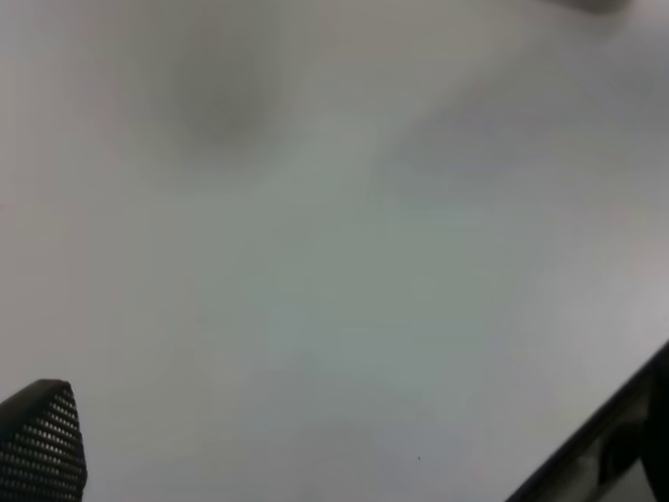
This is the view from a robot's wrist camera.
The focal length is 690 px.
point (x=572, y=192) z-depth: 15 in
depth at point (x=657, y=279): 15 in
point (x=142, y=423) distance from point (x=221, y=95): 8 in
point (x=142, y=423) z-depth: 14 in
point (x=195, y=25) z distance from camera: 17 in
depth of point (x=504, y=18): 17 in
